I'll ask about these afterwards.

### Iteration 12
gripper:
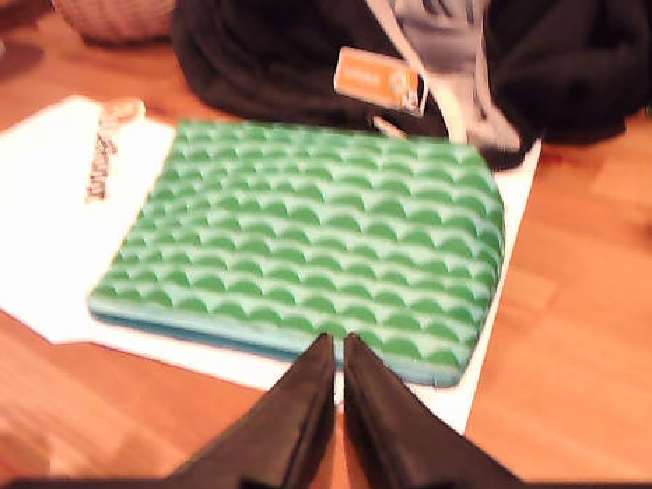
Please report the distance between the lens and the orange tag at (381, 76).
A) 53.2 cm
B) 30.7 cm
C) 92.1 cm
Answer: A)
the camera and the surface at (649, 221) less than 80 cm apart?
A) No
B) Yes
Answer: B)
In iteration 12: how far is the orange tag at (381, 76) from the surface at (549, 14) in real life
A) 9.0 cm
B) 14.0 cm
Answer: B)

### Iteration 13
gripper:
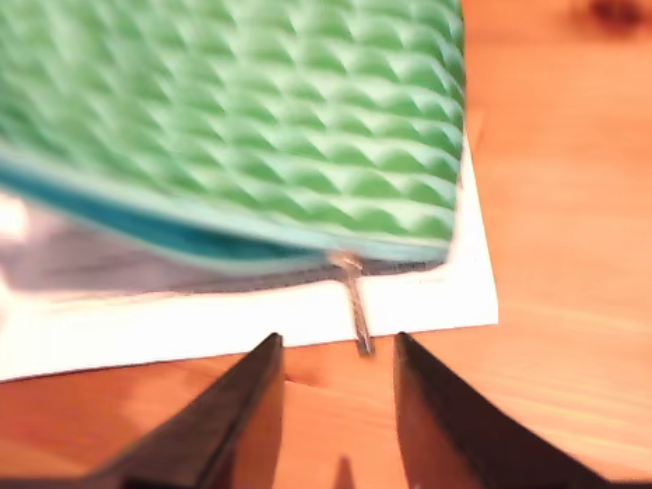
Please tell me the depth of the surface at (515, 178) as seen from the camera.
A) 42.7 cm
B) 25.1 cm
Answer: B)
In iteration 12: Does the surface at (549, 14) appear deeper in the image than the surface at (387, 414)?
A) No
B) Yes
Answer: B)

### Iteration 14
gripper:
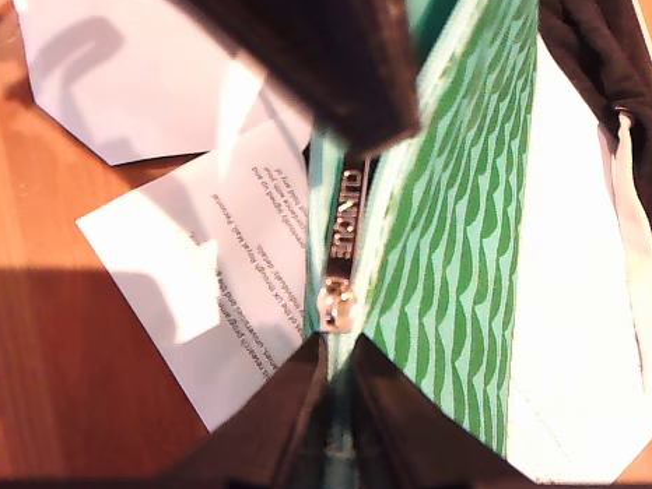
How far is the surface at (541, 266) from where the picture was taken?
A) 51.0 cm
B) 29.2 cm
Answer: B)
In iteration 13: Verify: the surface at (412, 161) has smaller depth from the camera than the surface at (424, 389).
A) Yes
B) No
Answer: B)
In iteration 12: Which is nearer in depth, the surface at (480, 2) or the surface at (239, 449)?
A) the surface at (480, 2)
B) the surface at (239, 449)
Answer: B)
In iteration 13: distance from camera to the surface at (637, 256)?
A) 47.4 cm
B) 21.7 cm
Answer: B)
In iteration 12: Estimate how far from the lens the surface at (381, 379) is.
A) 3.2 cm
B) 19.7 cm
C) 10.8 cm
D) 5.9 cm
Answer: C)
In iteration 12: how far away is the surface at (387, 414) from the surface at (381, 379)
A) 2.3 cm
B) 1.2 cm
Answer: B)
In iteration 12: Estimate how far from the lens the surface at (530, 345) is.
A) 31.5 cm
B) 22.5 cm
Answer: A)
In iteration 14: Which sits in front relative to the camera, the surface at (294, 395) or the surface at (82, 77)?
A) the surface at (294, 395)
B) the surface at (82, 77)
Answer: A)
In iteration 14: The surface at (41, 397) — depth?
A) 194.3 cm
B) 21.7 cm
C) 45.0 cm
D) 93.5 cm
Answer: B)
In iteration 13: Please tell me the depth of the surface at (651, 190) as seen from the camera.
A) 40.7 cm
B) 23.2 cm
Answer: B)
